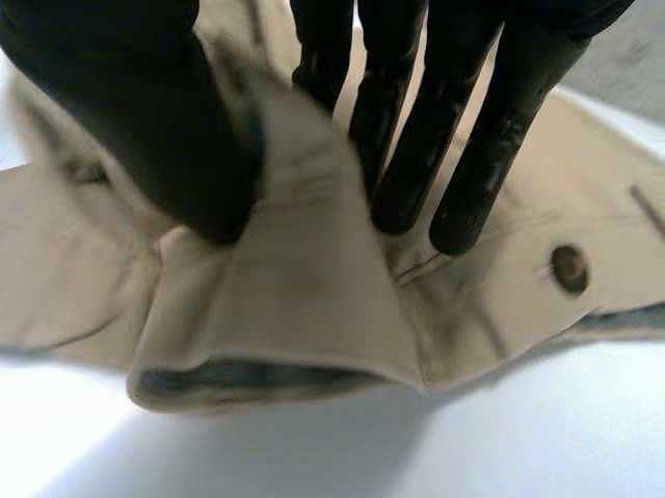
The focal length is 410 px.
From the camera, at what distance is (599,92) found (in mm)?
625

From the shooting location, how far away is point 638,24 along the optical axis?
0.570 metres

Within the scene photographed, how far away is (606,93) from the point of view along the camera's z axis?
62.1 cm

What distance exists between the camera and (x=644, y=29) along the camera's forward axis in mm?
569

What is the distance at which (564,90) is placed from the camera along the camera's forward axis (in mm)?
638
